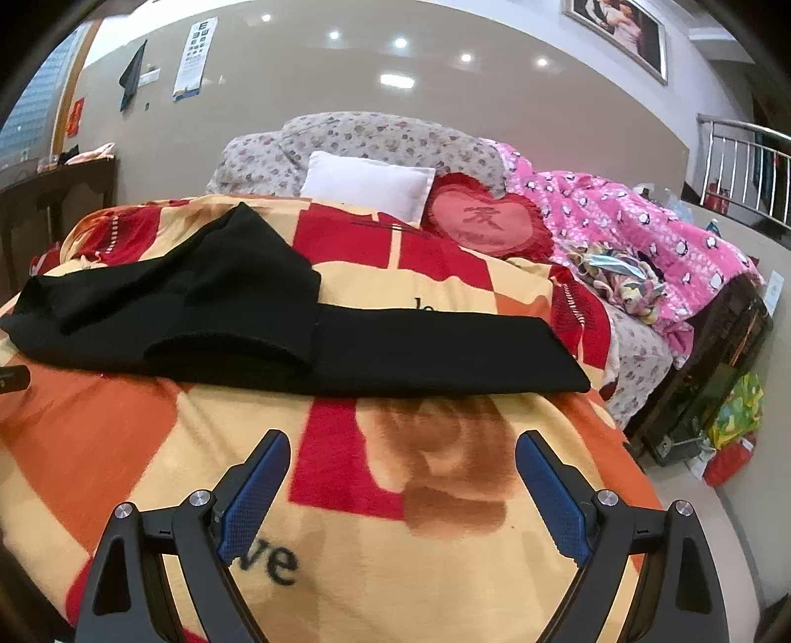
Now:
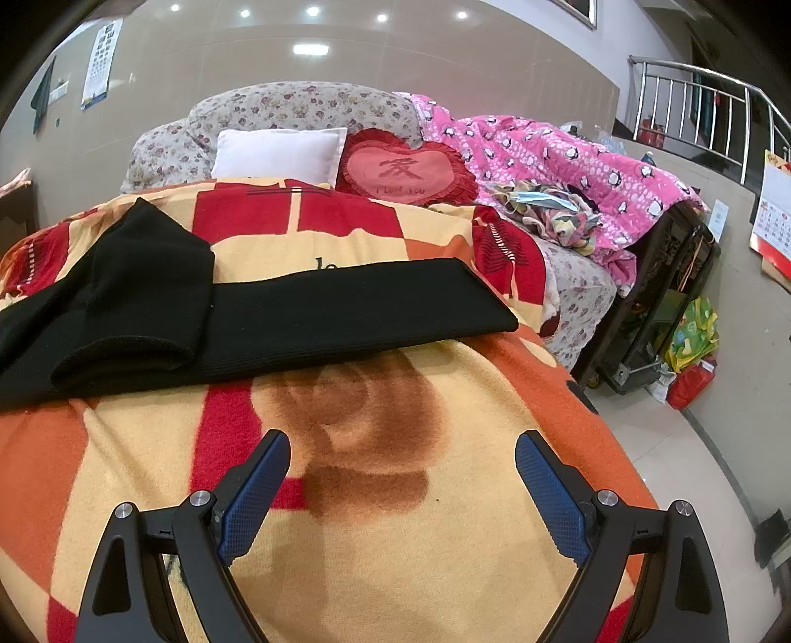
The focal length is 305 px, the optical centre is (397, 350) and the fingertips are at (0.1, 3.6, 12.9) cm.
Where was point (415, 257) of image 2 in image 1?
[504, 312]
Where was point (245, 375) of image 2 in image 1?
[352, 395]
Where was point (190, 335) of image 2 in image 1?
[306, 347]
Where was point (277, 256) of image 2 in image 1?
[378, 288]
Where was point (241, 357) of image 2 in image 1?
[352, 377]
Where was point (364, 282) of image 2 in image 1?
[462, 329]
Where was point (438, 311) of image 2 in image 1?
[525, 365]
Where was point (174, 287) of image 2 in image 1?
[283, 297]
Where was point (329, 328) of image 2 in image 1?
[432, 365]
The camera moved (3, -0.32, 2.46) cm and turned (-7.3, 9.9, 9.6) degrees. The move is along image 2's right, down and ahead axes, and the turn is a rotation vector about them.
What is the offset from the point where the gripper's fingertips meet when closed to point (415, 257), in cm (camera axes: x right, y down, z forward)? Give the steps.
Match in image 1: (504, 312)
Lens distortion: too large to triangulate
Estimated depth: about 28.8 cm
Right of the camera: about 1.7 cm
Down from the camera: about -9.1 cm
Offset = (right, down, depth) - fingertips = (1.7, -9.1, 28.8) - (0.1, 3.6, 12.9) = (1.6, -12.7, 15.9) cm
Between the fingers? no
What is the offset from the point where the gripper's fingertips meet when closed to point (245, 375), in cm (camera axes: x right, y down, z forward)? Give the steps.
Match in image 1: (352, 395)
Lens distortion: too large to triangulate
Estimated depth: about 16.1 cm
Right of the camera: about -8.8 cm
Down from the camera: about 1.5 cm
Offset = (right, down, depth) - fingertips = (-8.8, 1.5, 16.1) - (0.1, 3.6, 12.9) = (-8.9, -2.1, 3.2) cm
Between the fingers? no
